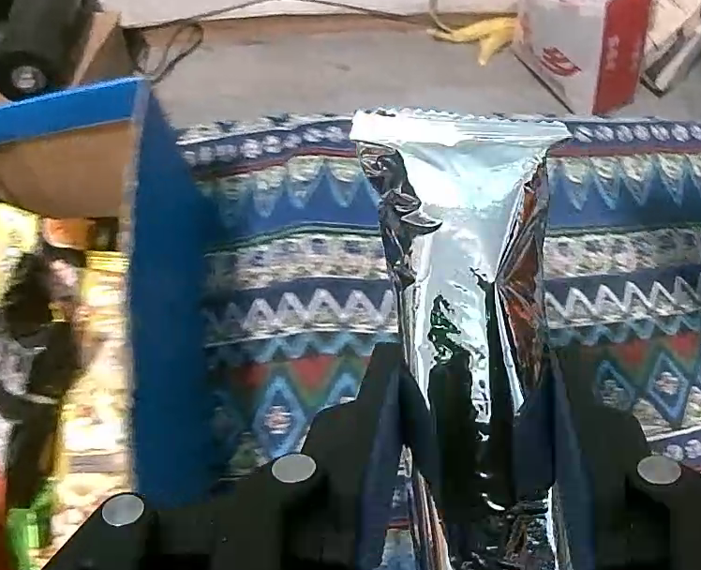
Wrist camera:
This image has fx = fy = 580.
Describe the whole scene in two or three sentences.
A dark gripper holds a shiny silver packet above a blue cloth patterned with zigzags and diamonds. On the left is a blue-sided box with colourful items inside. Beyond the cloth, a grey floor holds a red and white box, a yellow object and some dark cables.

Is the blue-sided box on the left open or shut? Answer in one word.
Open

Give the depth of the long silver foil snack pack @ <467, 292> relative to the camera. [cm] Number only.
11.0

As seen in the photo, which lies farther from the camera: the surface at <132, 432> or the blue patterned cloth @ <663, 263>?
blue patterned cloth @ <663, 263>

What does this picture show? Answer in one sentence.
It shows a gripper holding a shiny silver packet over a patterned blue cloth, next to a blue-sided box of colourful items.

